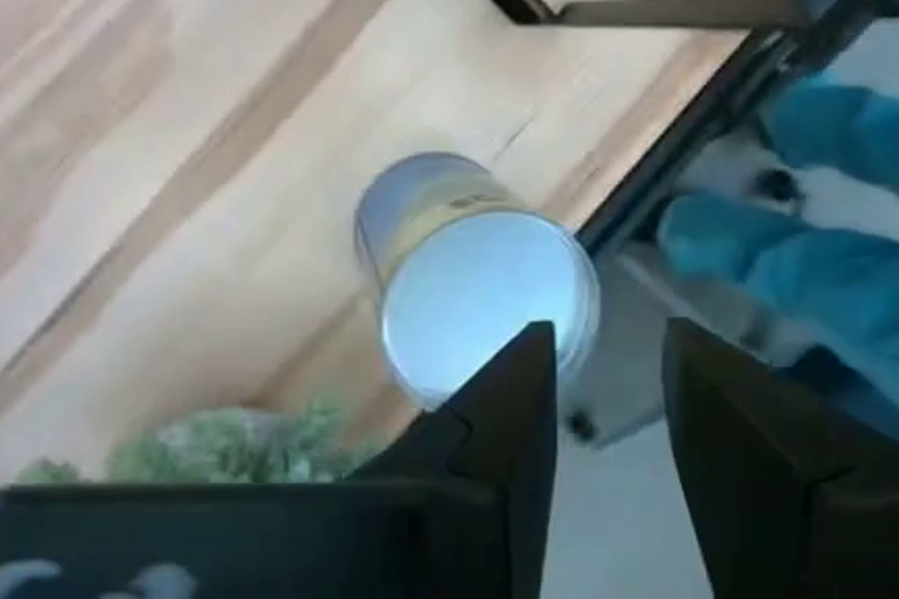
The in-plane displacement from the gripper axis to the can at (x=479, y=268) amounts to 30 millimeters left and 22 millimeters down.
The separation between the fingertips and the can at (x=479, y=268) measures 93 millimeters.
